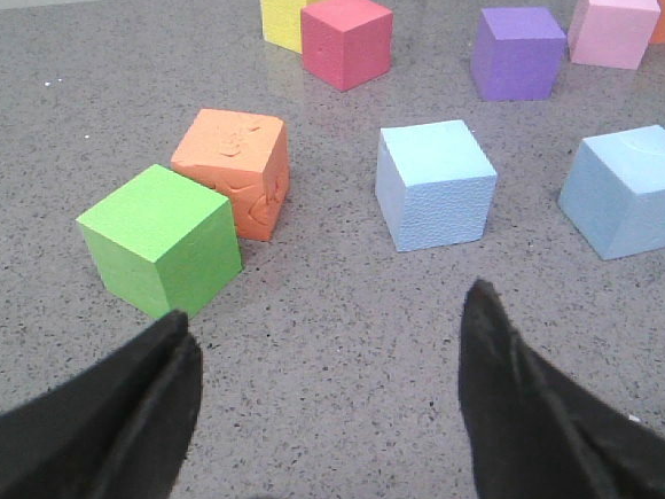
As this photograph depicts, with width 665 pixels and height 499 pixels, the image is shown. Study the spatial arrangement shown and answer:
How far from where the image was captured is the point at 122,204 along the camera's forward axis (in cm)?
32.2

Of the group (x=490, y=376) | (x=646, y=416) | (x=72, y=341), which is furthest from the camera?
(x=72, y=341)

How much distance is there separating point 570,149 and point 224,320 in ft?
1.015

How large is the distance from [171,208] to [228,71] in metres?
0.269

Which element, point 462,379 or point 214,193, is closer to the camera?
point 462,379

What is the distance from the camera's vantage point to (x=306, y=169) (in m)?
0.441

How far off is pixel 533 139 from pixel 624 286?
6.26 inches

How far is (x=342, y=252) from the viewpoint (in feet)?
1.245

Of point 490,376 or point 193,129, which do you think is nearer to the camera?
point 490,376

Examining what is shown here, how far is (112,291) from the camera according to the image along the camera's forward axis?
352 mm

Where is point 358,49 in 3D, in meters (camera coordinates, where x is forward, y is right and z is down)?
(0.497, 0.023, -0.178)

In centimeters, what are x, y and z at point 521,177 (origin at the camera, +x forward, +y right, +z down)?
(43.2, 14.6, -5.6)

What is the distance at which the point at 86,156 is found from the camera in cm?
45.2

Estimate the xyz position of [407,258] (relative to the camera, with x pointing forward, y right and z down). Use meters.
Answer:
(0.376, 0.050, 0.006)

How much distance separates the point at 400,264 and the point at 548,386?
28.8 centimetres

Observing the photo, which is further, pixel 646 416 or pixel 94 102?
pixel 94 102

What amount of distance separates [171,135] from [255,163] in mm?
158

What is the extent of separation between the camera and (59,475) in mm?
69

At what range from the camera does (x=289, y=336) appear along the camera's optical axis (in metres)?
0.334

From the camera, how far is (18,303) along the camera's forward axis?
352 millimetres

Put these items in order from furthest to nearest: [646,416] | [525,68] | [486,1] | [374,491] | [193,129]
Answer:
[486,1] > [525,68] > [193,129] > [646,416] > [374,491]

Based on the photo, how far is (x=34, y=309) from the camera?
1.147 ft

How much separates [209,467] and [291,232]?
0.165 metres
